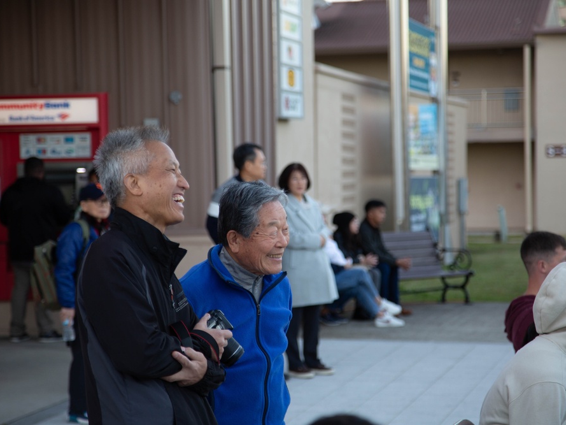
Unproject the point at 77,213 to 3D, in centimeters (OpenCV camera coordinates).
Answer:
(-147, 1, 565)

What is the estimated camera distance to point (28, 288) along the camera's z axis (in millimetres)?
7951

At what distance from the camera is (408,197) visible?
12508 mm

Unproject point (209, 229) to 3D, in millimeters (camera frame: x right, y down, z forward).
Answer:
(-556, 131, 5994)

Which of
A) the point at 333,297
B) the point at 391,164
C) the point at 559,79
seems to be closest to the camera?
the point at 333,297

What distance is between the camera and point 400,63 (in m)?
12.3

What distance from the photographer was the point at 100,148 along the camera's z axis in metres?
2.40

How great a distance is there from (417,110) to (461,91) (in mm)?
15380

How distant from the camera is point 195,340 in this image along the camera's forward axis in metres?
2.38

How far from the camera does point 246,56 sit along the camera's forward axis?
835 centimetres

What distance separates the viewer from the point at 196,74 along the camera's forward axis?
7913 mm

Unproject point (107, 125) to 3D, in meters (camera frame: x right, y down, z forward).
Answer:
(-1.78, -0.88, 7.99)

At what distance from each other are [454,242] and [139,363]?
1576 cm

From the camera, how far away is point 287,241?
2.82 meters

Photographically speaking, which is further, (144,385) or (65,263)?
(65,263)

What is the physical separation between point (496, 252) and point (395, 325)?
11.0m

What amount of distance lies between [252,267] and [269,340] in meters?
0.26

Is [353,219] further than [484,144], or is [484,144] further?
[484,144]

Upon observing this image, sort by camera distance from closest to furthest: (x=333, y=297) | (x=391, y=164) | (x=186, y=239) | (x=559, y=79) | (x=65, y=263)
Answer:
(x=65, y=263)
(x=333, y=297)
(x=186, y=239)
(x=391, y=164)
(x=559, y=79)

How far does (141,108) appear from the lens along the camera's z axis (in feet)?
26.4

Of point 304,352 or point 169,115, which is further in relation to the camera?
point 169,115

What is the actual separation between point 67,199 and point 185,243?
140cm

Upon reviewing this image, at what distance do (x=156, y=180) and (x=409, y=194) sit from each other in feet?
34.4
